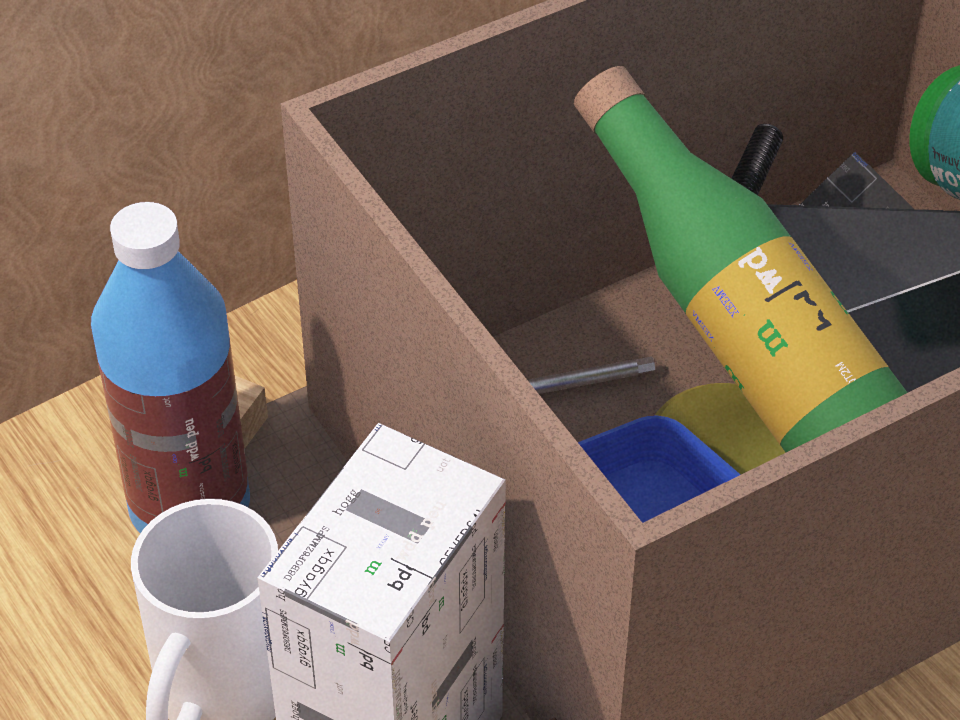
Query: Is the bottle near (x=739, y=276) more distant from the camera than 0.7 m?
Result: Yes.
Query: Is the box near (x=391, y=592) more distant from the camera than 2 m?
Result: No.
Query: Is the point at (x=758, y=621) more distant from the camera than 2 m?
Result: No.
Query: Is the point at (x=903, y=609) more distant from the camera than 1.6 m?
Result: No.
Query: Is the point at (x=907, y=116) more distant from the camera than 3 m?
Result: No.
